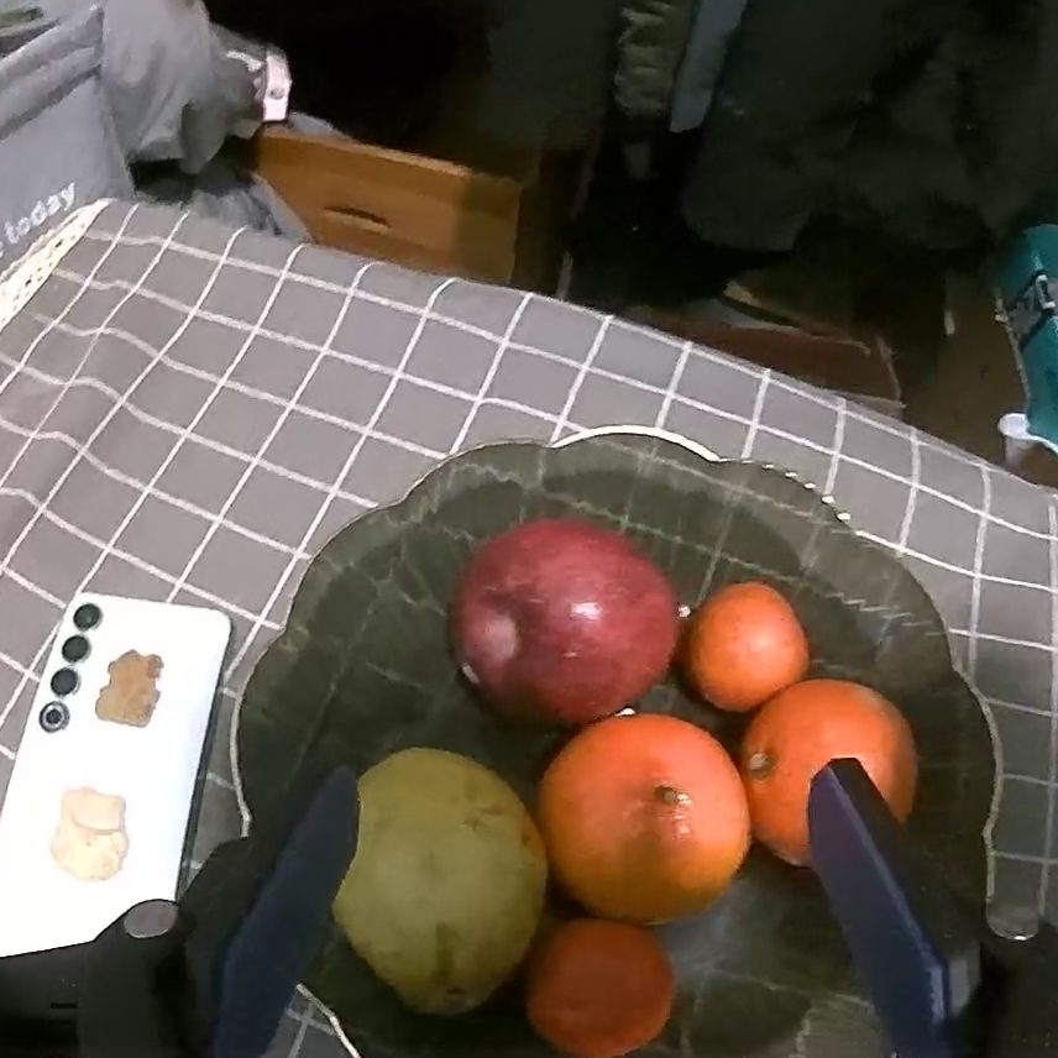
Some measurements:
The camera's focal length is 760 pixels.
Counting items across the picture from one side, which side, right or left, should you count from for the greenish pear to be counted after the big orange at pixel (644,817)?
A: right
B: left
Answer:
A
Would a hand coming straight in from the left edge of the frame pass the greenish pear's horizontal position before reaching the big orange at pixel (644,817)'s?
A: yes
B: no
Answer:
A
